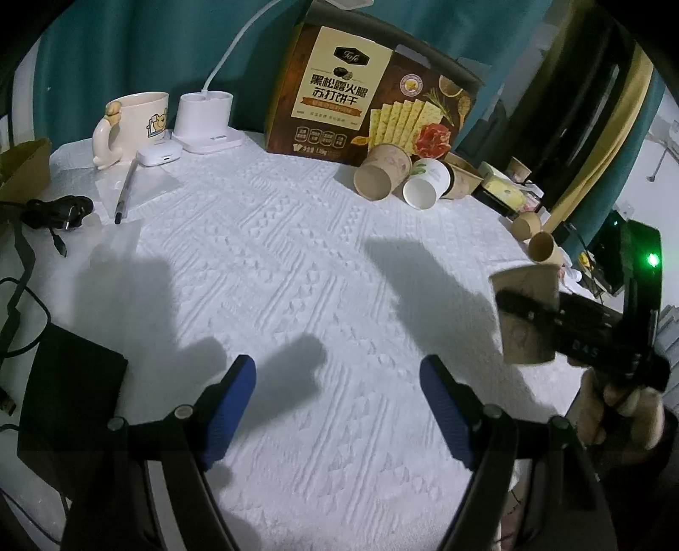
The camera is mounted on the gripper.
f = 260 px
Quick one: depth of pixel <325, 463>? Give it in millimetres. 129 mm
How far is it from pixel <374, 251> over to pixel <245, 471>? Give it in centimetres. 22.8 cm
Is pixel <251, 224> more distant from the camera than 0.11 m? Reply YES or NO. YES
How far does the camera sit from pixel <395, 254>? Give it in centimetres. 28.0 cm
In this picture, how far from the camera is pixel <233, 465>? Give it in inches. 4.4 in
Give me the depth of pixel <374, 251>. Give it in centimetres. 26.9 cm
